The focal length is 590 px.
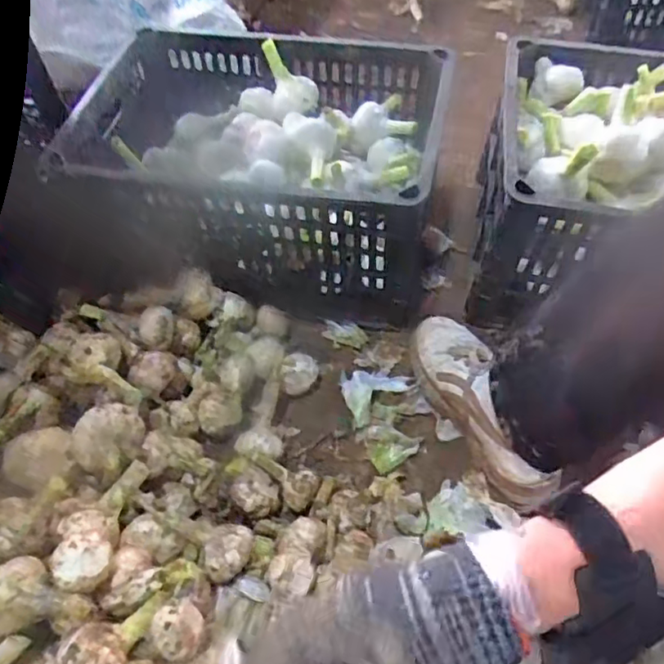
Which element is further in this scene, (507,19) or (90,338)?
(507,19)

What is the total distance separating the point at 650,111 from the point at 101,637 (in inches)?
28.15

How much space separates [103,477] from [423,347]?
37.3 centimetres

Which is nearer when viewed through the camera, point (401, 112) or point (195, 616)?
point (195, 616)

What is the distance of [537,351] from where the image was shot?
0.56 metres

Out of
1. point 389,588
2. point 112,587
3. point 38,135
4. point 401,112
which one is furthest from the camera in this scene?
point 401,112

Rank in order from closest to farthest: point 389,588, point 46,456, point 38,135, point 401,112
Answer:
point 389,588, point 46,456, point 38,135, point 401,112

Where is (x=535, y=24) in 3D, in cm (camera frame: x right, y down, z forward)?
(36.3, -54.9, 105.3)

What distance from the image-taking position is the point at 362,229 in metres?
0.65

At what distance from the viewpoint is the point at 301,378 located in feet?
2.31

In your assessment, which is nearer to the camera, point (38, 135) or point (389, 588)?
point (389, 588)

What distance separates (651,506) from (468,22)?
1033 mm

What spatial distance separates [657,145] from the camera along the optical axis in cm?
61.6

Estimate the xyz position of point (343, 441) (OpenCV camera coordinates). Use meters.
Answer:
(0.014, 0.128, 0.687)

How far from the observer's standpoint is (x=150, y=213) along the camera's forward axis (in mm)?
695

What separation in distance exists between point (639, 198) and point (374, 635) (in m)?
0.56

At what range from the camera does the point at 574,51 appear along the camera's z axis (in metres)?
0.69

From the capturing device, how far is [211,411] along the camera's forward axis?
2.230 feet

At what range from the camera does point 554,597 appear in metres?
0.27

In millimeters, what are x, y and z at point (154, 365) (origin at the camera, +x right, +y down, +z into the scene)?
(-199, 38, 660)

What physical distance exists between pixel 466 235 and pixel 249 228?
386 mm

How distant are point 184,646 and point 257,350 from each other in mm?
332

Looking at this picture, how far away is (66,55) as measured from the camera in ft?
2.74
